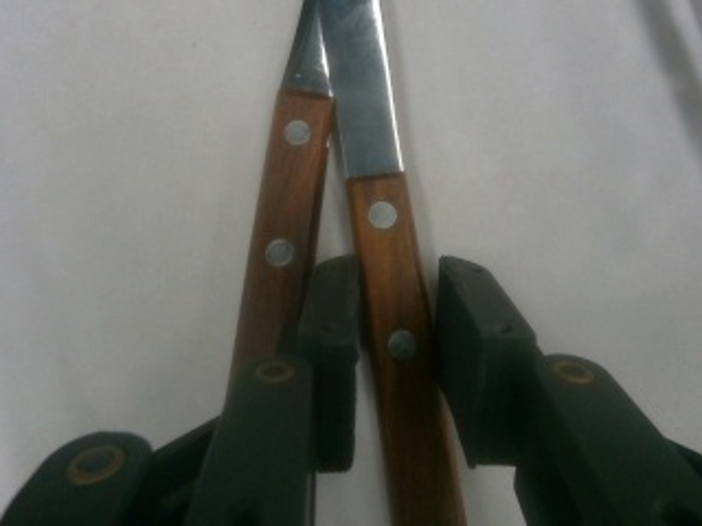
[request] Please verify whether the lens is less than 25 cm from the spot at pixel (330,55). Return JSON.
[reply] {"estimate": true}
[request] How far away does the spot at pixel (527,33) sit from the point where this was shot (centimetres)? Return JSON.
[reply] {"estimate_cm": 11.8}
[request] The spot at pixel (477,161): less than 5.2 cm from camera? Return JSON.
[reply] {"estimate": false}
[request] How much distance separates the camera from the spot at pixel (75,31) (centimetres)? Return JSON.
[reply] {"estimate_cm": 11.7}
